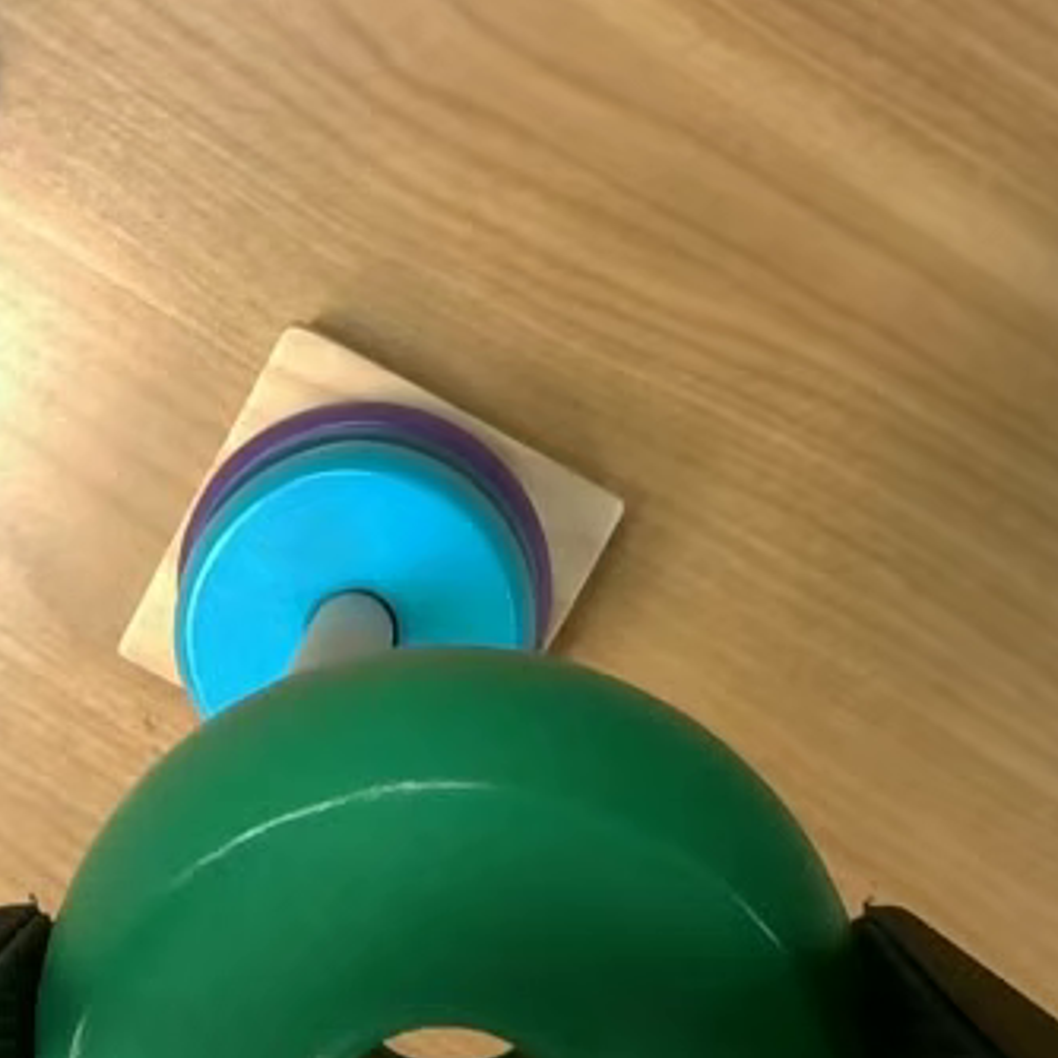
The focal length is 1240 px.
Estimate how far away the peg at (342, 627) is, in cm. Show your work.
Real span ≈ 1.5 cm
Endpoints: (304, 635), (391, 618)
Apparent span = √((391 - 304)² + (635 - 618)²) = 89 px
Depth = focal length · real span / apparent span = 1240 · 1.5 / 89 = 20.9 cm
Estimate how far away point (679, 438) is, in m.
0.286
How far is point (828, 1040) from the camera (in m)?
0.081
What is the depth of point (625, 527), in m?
0.289
